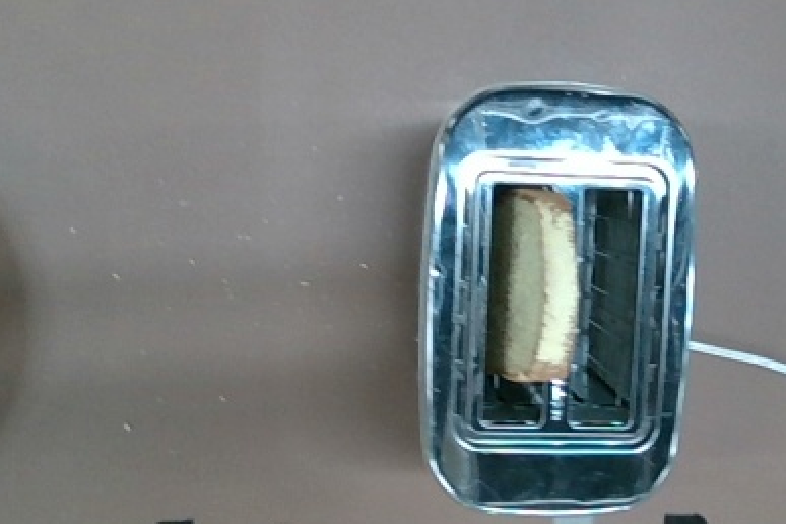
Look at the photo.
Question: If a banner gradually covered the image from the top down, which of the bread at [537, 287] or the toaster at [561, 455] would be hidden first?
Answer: the bread

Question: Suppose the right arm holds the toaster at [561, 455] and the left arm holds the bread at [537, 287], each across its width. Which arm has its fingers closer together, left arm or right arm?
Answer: left arm

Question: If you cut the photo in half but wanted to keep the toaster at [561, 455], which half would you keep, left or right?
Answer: right

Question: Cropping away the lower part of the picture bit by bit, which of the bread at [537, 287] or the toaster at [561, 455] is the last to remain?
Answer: the bread

